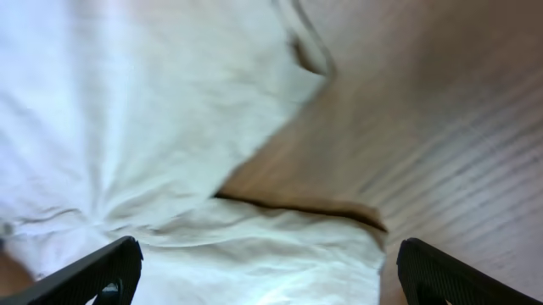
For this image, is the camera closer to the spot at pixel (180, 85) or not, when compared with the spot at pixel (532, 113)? no
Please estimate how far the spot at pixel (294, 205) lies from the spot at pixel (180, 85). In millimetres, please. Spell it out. one hundred forty-five millimetres
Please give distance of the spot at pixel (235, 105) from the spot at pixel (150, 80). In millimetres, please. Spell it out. eighty-four millimetres
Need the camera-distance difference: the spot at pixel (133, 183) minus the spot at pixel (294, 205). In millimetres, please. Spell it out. fifty-seven millimetres
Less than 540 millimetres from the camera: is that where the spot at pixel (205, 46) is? yes
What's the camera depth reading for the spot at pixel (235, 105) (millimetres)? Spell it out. two hundred twenty-eight millimetres
